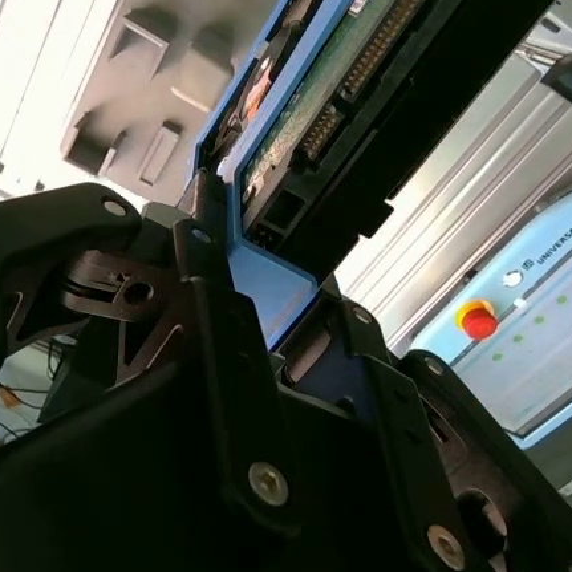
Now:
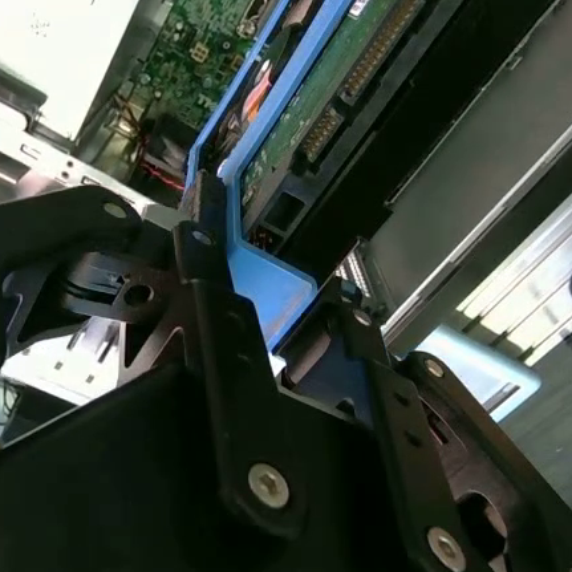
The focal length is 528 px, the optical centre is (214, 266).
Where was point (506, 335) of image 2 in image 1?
out of view
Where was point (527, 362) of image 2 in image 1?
out of view
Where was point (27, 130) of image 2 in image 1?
out of view
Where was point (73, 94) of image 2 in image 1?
out of view
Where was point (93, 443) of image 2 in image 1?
on the gripper
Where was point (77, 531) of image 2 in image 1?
on the gripper
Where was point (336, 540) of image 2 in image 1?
on the gripper
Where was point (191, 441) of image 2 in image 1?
on the gripper
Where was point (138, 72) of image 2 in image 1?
out of view
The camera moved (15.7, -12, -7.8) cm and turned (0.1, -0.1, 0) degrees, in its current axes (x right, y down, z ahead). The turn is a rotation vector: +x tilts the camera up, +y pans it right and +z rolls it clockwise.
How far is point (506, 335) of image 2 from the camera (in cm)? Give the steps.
Match in image 1: out of view, so can't triangulate
Depth ≈ 56.2 cm
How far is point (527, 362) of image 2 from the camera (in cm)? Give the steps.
Match in image 1: out of view, so can't triangulate
Depth ≈ 57.8 cm
